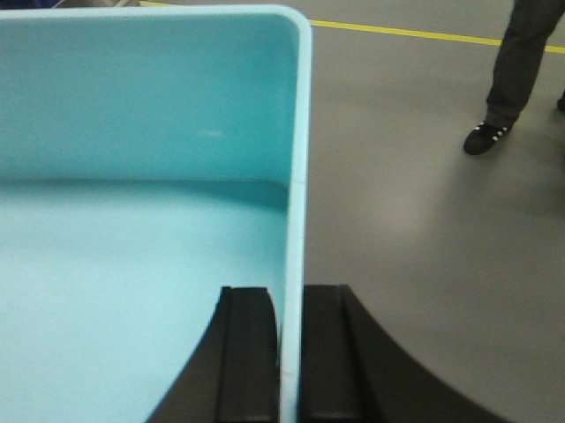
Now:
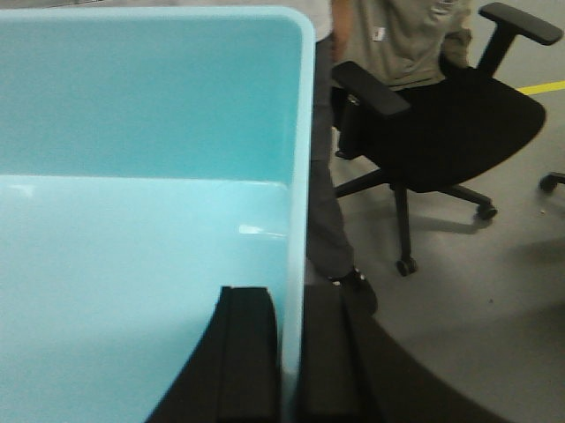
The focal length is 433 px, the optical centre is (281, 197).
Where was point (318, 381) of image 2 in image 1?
on the gripper
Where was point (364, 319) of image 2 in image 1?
on the gripper
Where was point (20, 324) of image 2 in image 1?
[131, 275]
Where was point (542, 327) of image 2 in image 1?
out of view
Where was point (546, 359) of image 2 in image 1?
out of view
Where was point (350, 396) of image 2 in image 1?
on the gripper
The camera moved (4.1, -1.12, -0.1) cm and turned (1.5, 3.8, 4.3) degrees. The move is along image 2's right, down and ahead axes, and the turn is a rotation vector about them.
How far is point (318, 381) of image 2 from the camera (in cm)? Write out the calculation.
Match in image 1: it moves with the camera, so can't triangulate
Depth ≈ 8.2 cm
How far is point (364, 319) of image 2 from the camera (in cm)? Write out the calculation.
Match in image 1: it moves with the camera, so can't triangulate
Depth ≈ 9.5 cm
